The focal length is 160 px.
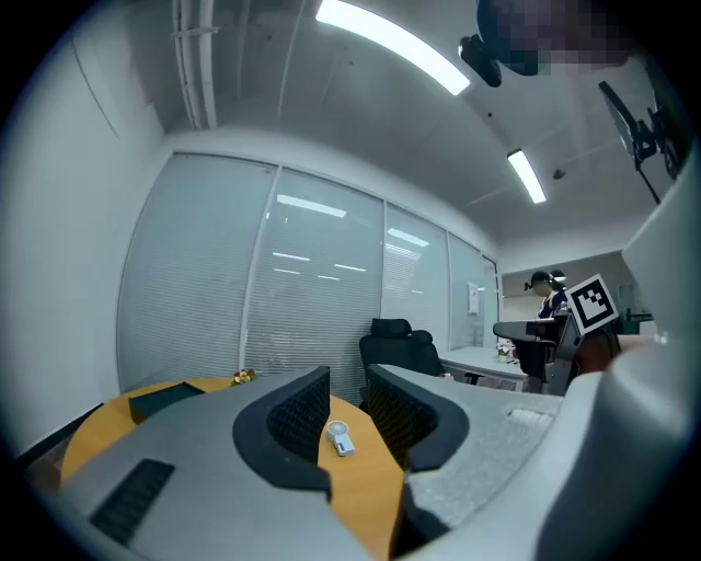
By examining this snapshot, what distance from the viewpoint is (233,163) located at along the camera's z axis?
1.120 meters

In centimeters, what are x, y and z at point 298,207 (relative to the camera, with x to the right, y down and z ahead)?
(-44.7, -63.5, 132.0)

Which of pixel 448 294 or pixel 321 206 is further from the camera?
pixel 448 294

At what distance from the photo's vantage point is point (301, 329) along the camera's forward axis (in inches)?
47.12

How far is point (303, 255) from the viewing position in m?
1.287

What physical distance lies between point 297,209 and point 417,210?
59.26 inches

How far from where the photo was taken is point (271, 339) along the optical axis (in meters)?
1.095

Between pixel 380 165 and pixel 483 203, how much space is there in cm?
278.4

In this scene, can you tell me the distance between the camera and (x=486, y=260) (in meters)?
2.776

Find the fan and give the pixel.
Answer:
(342, 438)

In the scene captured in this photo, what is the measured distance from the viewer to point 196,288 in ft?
3.015

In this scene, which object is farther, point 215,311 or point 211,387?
point 215,311

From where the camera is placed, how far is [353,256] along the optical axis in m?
1.466

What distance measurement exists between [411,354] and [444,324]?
88.5cm

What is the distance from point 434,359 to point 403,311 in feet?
1.874

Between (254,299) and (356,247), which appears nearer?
(254,299)

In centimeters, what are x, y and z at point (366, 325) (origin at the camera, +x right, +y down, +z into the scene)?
(13.9, 39.3, 142.2)

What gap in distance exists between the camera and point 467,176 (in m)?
2.358
